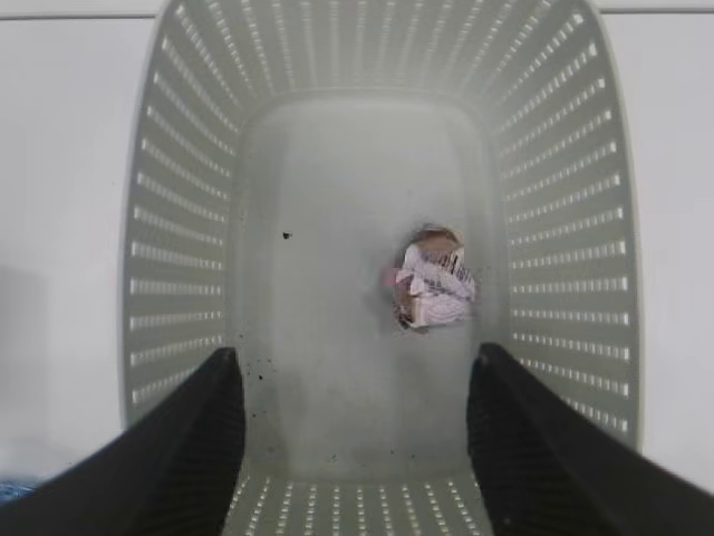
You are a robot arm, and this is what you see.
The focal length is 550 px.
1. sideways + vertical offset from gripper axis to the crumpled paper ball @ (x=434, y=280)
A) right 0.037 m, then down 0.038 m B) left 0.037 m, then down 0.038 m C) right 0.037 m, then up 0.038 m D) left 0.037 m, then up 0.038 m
A) right 0.037 m, then down 0.038 m
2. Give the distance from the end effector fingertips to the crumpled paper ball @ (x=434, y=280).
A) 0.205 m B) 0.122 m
B) 0.122 m
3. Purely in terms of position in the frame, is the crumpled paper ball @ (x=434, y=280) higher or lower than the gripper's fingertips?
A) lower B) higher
B) higher
